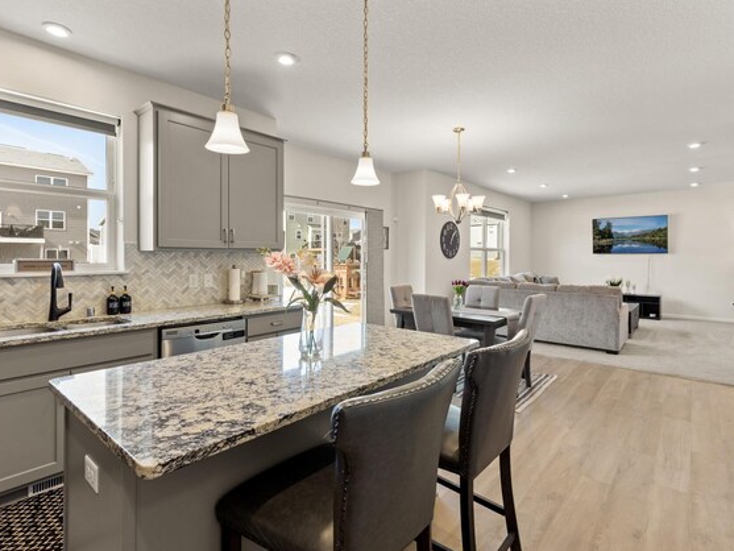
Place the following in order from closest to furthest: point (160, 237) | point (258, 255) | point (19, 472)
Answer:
point (19, 472)
point (160, 237)
point (258, 255)

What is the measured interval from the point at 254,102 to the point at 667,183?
25.0ft

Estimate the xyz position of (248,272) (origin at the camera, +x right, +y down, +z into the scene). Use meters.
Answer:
(-1.13, -0.03, 4.03)

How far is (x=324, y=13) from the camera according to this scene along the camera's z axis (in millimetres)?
2429

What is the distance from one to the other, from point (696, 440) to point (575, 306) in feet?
9.81

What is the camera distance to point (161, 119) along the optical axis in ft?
10.2

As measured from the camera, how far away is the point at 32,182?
9.49 feet

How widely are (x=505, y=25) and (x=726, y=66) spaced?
1.85 m

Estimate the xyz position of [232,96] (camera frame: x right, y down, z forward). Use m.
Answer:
(-1.15, -1.54, 3.64)

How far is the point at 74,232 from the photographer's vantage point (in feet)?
10.2

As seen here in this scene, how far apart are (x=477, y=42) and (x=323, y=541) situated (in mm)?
2873

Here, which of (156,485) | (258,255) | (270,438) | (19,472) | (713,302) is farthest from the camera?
(713,302)

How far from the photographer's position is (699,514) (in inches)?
81.6

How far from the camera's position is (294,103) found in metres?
3.80

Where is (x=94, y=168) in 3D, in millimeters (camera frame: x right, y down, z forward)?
(-2016, -796, 3188)

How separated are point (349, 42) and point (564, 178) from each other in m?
5.60

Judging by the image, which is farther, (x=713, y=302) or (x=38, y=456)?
(x=713, y=302)

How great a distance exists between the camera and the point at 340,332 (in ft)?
7.55

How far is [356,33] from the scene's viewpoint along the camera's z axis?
2.63m

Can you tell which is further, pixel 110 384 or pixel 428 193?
pixel 428 193

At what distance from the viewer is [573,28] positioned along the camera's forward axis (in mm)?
2494

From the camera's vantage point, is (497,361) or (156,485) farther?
(497,361)

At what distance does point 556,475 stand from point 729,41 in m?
3.00
